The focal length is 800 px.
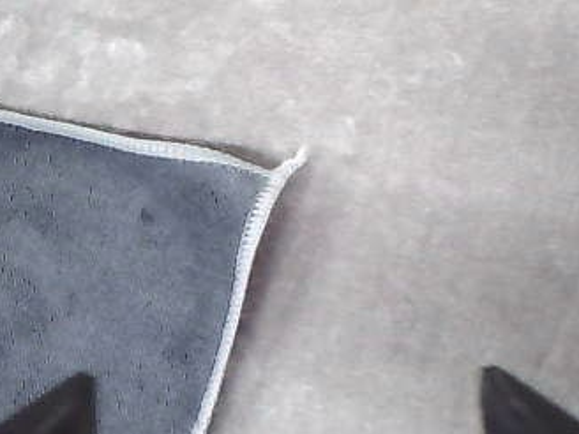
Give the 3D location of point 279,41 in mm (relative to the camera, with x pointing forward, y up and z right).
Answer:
(323, 71, -4)

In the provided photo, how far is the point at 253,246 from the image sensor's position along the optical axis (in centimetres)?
28.2

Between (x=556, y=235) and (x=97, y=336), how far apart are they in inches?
6.78

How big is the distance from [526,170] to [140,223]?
0.150 m

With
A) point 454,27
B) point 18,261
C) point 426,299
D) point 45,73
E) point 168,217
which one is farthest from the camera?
point 45,73

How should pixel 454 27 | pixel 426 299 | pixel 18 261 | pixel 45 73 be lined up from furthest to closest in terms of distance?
pixel 45 73 → pixel 18 261 → pixel 454 27 → pixel 426 299

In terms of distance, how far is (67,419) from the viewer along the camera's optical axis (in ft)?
0.354

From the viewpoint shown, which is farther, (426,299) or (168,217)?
(168,217)

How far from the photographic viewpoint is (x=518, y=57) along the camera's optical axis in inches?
10.96

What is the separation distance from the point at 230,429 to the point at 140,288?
0.223ft

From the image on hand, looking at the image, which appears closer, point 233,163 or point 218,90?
point 233,163

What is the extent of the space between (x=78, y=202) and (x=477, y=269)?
6.70 inches

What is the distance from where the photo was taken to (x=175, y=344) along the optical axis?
29.3 cm

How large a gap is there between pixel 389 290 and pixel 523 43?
99mm

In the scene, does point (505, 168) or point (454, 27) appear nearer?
point (505, 168)

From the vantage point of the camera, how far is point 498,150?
0.269 meters

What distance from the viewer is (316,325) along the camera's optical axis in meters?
0.273

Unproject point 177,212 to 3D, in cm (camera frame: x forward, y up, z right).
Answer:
(31.3, 0.2, -4.4)

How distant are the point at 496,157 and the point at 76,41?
0.681 feet

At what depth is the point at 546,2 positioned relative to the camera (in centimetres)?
28.1

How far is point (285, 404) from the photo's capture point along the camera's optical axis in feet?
0.880

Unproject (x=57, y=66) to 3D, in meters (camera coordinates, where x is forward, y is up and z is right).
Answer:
(0.372, 0.070, -0.108)

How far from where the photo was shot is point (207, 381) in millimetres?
282
